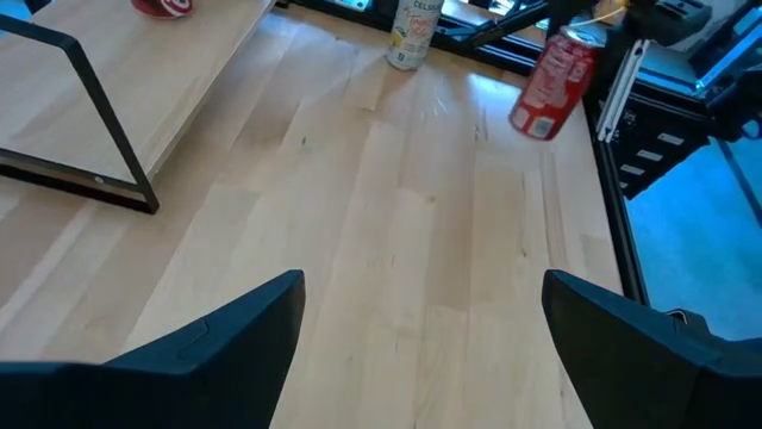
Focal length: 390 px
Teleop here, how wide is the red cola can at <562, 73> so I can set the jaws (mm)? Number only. 64
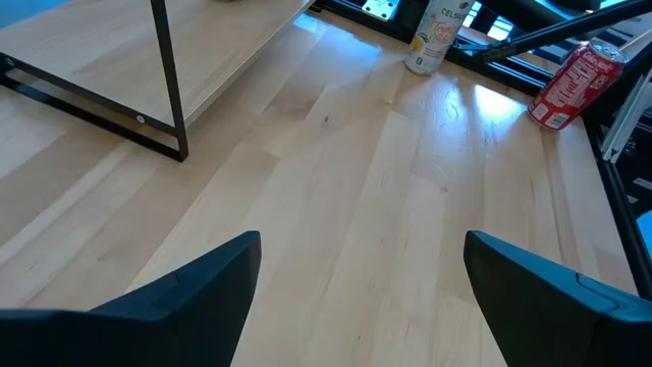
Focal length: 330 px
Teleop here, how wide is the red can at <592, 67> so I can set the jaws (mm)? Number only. 61
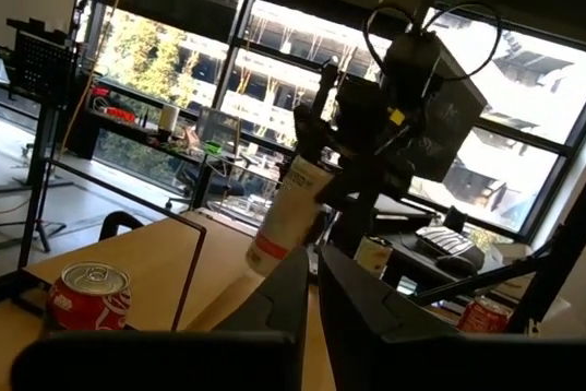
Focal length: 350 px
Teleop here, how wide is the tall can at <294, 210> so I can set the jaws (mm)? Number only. 52
